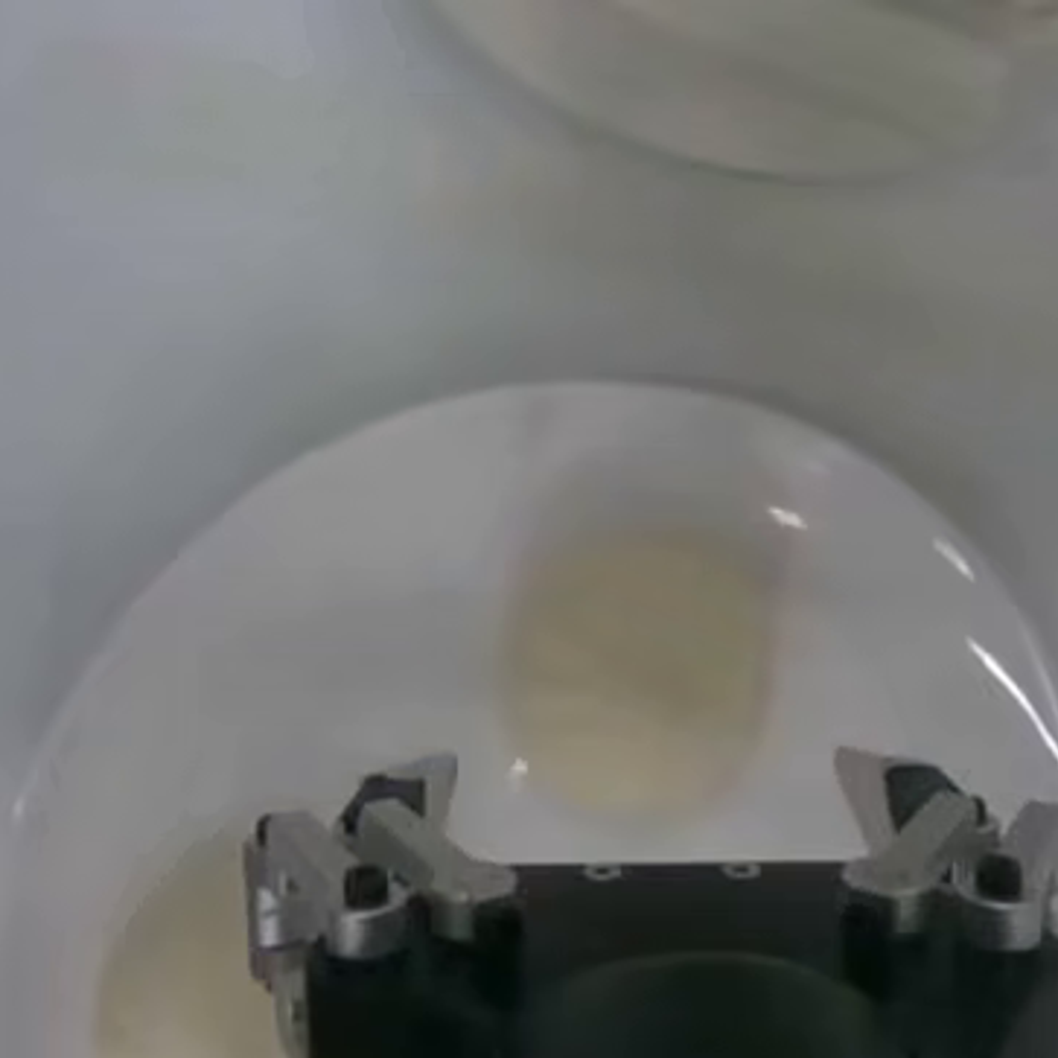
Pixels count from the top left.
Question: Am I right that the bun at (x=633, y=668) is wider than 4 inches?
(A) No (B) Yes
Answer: (A)

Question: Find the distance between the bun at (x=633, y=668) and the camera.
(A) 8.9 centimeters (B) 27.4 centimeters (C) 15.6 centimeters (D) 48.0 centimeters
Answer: (B)

